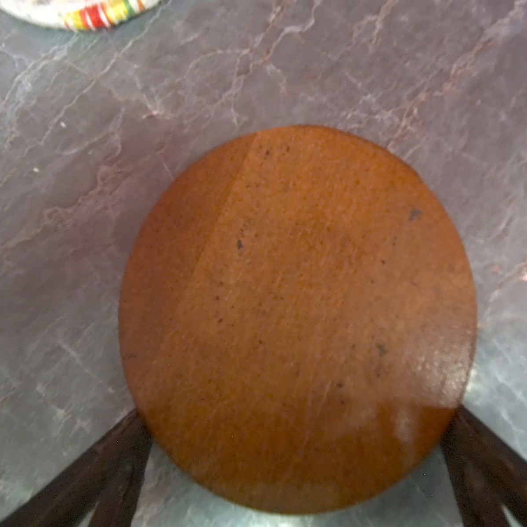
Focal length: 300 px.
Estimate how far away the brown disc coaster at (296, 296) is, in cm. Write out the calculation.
Actual size ≈ 10.5 cm
Opposite edges: (126, 270), (469, 369)
Size in pixels = √((469 − 126)² + (369 − 270)²) = 357 px
Distance from the camera = focal length × actual size ÷ size in pixels = 300 × 10.5 ÷ 357 = 8.8 cm
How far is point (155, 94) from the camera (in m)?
0.110
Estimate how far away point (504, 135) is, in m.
0.106
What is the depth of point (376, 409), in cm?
8.4
